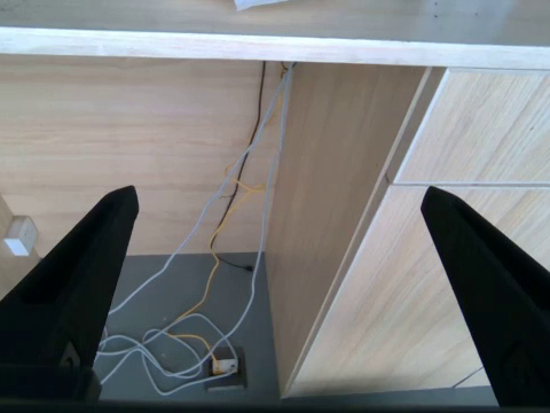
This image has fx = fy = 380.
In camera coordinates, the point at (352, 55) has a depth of 28.6 cm.
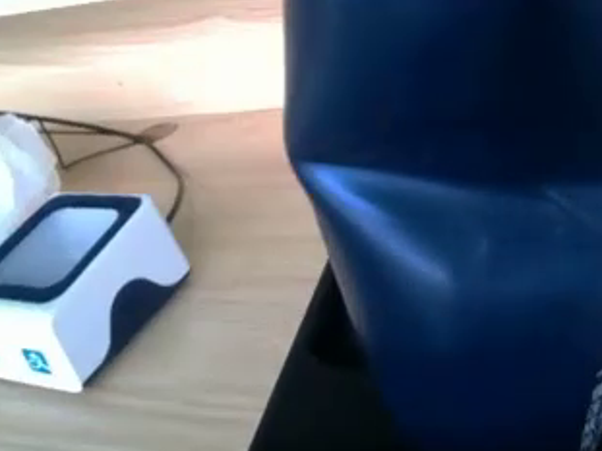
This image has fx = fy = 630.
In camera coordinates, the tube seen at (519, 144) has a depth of 5.0 cm.
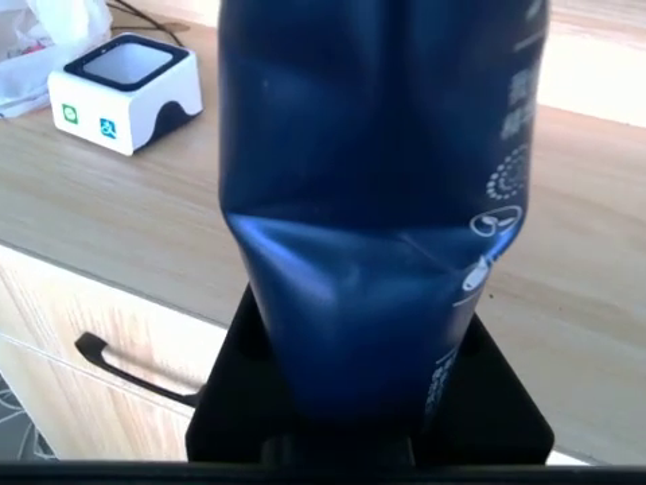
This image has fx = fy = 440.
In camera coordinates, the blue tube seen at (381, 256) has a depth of 5.5 cm.
